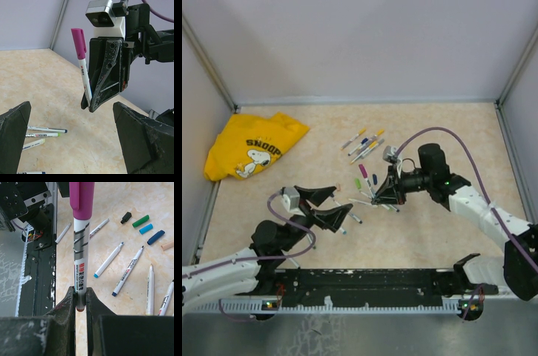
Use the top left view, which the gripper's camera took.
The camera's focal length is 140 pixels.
> I need to know whether the stubby magenta plastic cap @ column 78, row 42 is less than 16 cm from the hand's fingertips. Yes or no?
yes
